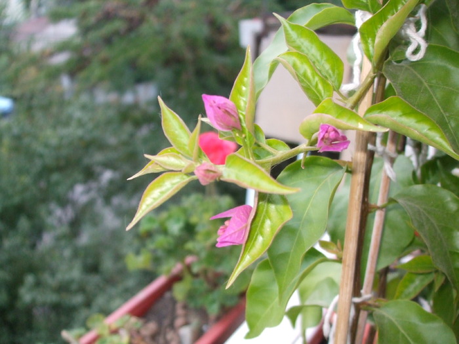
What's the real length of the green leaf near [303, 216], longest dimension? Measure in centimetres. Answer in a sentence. Tip to tip, the green leaf near [303, 216] measures about 9.7 centimetres.
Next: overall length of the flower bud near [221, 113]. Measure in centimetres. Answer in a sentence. Physically, the flower bud near [221, 113] is about 3.1 centimetres in length.
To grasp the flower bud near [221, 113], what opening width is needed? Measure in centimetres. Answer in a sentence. Width-wise, the flower bud near [221, 113] comes in at 1.8 centimetres.
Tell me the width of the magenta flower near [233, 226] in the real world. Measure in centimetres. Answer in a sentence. The magenta flower near [233, 226] measures 2.4 centimetres across.
